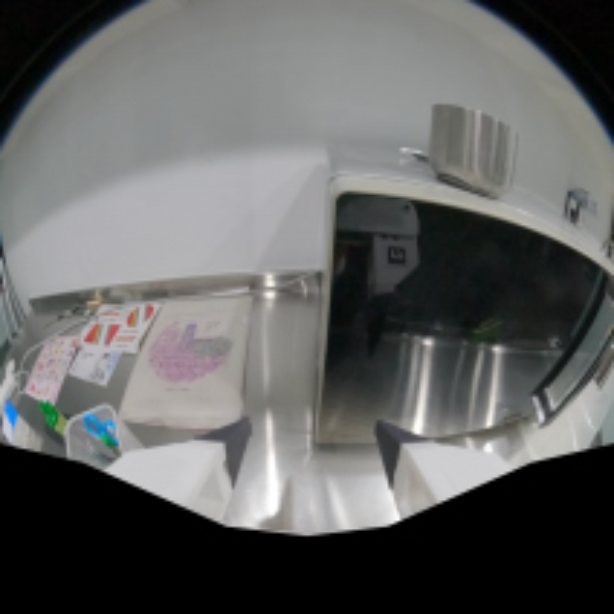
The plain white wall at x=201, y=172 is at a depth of 0.396 m.
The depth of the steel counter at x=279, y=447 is 0.284 m.
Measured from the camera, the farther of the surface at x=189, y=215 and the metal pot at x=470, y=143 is the surface at x=189, y=215.
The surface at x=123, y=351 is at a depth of 0.399 m.
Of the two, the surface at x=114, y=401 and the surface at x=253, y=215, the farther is the surface at x=253, y=215.
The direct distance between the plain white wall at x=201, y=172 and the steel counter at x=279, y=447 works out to 0.474 m.
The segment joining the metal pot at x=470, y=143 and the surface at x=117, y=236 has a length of 0.642 m.
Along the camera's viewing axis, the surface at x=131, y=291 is 0.530 m out.
